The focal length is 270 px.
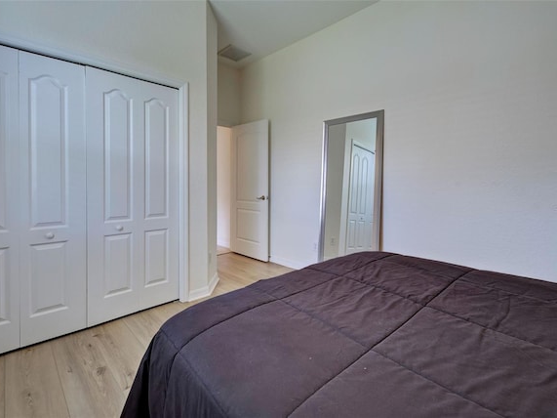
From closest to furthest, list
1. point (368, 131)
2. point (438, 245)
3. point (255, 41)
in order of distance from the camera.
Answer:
point (438, 245), point (368, 131), point (255, 41)

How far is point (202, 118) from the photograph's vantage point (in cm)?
253

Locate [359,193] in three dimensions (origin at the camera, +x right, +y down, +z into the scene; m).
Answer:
(0.87, -0.16, 2.93)

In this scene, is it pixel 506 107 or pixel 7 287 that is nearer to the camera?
pixel 7 287

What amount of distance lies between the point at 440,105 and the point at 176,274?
2.80 m

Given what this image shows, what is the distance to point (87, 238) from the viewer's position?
1.99 metres

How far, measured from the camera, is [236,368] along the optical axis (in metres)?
0.65

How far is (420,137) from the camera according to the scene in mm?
2478

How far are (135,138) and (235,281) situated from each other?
1.83 meters

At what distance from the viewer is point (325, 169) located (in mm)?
3215

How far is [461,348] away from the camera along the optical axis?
74cm

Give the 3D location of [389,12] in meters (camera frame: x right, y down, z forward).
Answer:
(1.07, -1.90, 2.62)

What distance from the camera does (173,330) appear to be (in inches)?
33.9

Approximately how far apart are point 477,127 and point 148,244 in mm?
2880

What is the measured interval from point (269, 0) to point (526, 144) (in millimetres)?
2549

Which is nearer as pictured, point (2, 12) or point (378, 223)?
point (2, 12)

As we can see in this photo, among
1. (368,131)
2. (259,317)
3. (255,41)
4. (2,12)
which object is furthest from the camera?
(255,41)

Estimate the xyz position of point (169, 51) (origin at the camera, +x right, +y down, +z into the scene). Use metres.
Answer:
(-0.94, -1.35, 2.31)

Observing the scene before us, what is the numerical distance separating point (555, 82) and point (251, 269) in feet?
10.9

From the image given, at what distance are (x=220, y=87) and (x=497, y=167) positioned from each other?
3.54 metres

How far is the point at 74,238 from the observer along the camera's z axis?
194cm

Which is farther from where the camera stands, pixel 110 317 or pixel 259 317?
pixel 110 317

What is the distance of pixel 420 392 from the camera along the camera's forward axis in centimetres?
57
